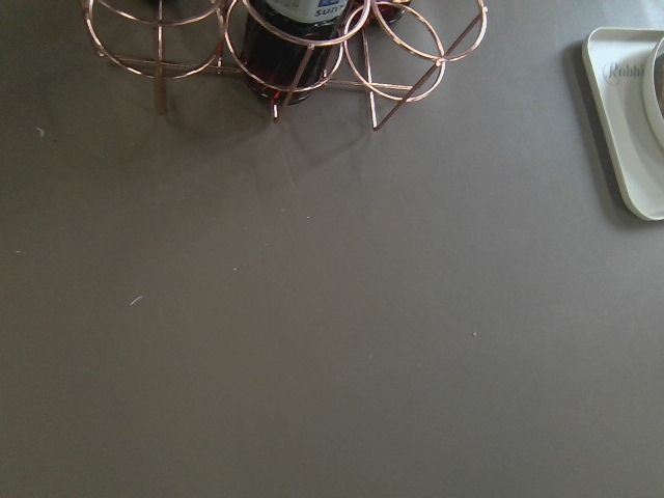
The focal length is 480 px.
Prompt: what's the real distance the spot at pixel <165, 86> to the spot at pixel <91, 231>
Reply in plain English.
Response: ~12.4 cm

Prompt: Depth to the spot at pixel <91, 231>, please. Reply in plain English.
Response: Roughly 33.7 cm.

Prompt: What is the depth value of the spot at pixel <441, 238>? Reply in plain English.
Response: Roughly 43.1 cm.

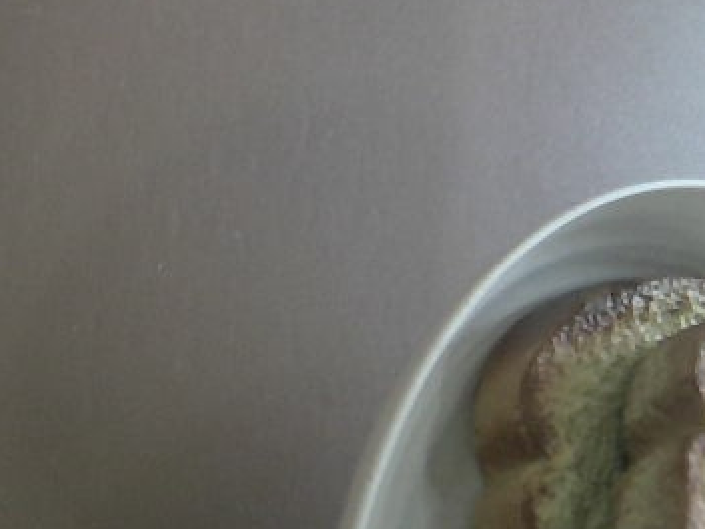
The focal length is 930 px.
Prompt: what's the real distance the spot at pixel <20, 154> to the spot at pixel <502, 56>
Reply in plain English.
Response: ~15.1 cm

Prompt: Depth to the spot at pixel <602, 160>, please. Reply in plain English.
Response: Roughly 30.4 cm.

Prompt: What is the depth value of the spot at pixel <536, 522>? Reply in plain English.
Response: Roughly 16.9 cm.

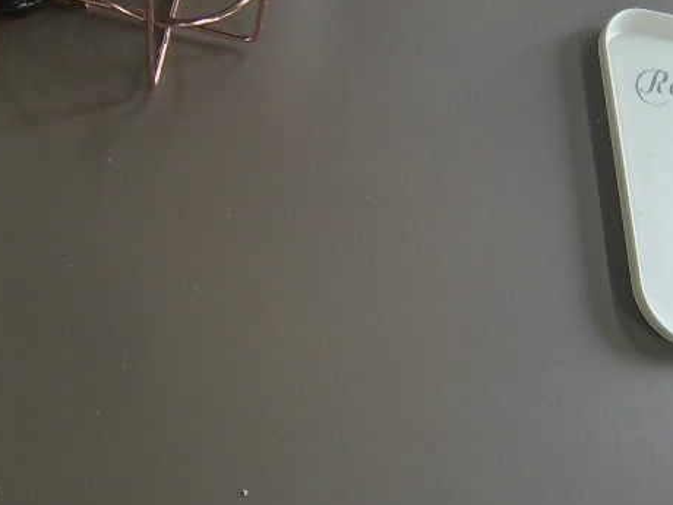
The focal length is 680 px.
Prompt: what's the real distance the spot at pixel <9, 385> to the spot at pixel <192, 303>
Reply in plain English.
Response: ~8.3 cm

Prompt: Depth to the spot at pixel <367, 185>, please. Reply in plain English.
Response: Roughly 36.2 cm.

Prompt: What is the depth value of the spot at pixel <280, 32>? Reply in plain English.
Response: Roughly 38.0 cm.

